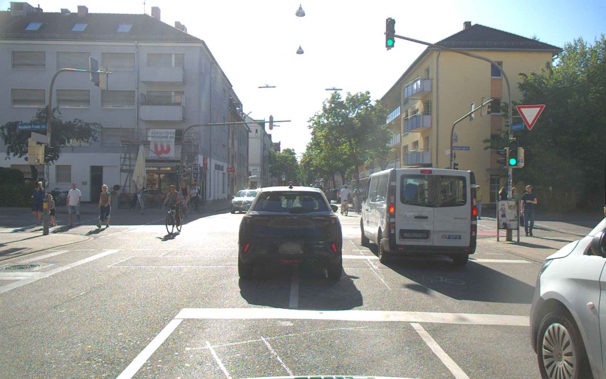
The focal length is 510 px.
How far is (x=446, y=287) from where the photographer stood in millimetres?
8180

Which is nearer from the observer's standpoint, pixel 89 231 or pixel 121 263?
pixel 121 263

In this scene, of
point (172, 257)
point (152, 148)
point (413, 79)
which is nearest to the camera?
point (172, 257)

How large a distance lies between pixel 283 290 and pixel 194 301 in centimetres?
139

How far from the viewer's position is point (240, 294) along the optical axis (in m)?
7.47

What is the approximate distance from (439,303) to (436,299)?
26 cm

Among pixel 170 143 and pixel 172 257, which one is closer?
pixel 172 257

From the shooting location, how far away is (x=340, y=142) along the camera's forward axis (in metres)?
51.4

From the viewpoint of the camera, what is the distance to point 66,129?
3355 centimetres

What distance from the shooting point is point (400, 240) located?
10.1 m

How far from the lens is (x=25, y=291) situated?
7840 mm

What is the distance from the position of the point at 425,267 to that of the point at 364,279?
2046mm

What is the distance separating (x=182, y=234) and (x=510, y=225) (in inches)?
418

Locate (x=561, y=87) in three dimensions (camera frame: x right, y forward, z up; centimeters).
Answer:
(1658, 3327, 613)

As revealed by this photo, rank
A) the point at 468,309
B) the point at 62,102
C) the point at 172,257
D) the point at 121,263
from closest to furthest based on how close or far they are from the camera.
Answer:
the point at 468,309, the point at 121,263, the point at 172,257, the point at 62,102

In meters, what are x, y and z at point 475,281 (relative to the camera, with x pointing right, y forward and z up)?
(2.92, 8.87, -1.58)

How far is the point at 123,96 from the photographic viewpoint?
40.2 metres

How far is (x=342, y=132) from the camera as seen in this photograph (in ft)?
154

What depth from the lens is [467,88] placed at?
133ft

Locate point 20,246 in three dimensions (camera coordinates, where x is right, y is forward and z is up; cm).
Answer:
(-756, 1338, -151)

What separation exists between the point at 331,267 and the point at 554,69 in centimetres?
3010

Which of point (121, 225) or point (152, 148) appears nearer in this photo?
point (121, 225)

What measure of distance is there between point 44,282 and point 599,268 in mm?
8167
